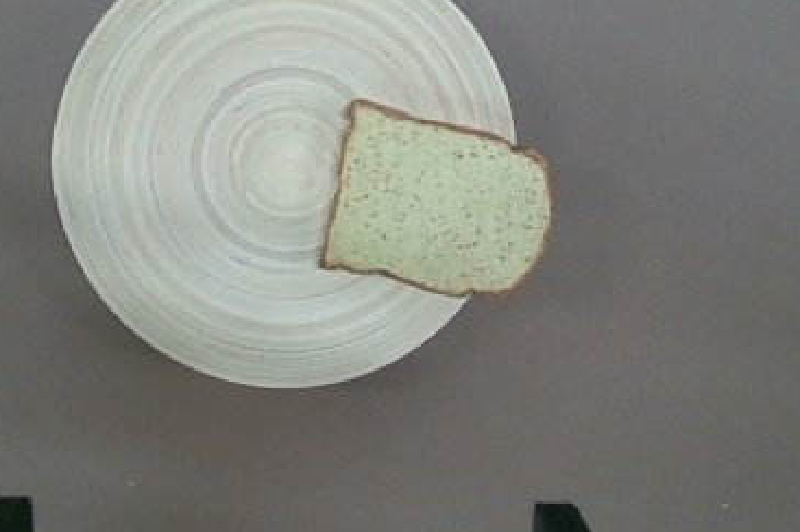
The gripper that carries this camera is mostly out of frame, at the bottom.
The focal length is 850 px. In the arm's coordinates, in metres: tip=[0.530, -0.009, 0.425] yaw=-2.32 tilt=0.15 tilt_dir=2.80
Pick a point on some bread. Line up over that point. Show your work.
Bread: pixel (443, 210)
Spot straight below the gripper: (288, 155)
Error right in the image ≈ 0.099 m
Error up in the image ≈ -0.033 m
Image right, in the arm's axes = (cos(yaw), sin(yaw)) = (cos(-2.32), sin(-2.32)) = (-0.681, -0.732)
Image up, in the arm's axes = (-sin(yaw), cos(yaw)) = (0.732, -0.681)
Move = error right × image right + error up × image up = 0.099 × (-0.681, -0.732) + (-0.033) × (0.732, -0.681) = (-0.092, -0.050) m
Target = tip + move = (0.530, -0.009) + (-0.092, -0.050) = (0.438, -0.059) m
Length of the move = √((-0.092)² + (-0.050)²) = 0.105 m
Lined up to begin with (within 0.02 m)? 0.105 ≥ 0.02, so no
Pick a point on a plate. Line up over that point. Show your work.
Plate: pixel (214, 81)
Spot straight below the gripper: (288, 155)
Error right in the image ≈ -0.047 m
Error up in the image ≈ 0.051 m
Image right, in the arm's axes = (cos(yaw), sin(yaw)) = (cos(-2.32), sin(-2.32)) = (-0.681, -0.732)
Image up, in the arm's axes = (-sin(yaw), cos(yaw)) = (0.732, -0.681)
Move = error right × image right + error up × image up = -0.047 × (-0.681, -0.732) + 0.051 × (0.732, -0.681) = (0.069, 0.000) m
Target = tip + move = (0.530, -0.009) + (0.069, 0.000) = (0.599, -0.009) m
Length of the move = √(0.069² + 0.000²) = 0.069 m
Lined up to begin with (within 0.02 m)? 0.069 ≥ 0.02, so no
